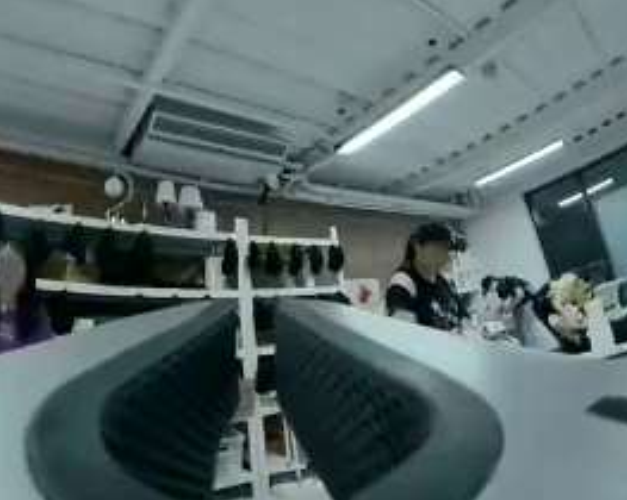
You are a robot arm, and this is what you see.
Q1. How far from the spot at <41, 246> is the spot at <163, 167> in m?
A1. The actual distance between the spot at <163, 167> and the spot at <41, 246> is close to 1.43 metres.

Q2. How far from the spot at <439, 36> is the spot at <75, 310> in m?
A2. The actual distance between the spot at <75, 310> and the spot at <439, 36> is close to 3.11 metres.

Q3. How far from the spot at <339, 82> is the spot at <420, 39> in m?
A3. The actual distance between the spot at <420, 39> and the spot at <339, 82> is close to 0.72 metres.

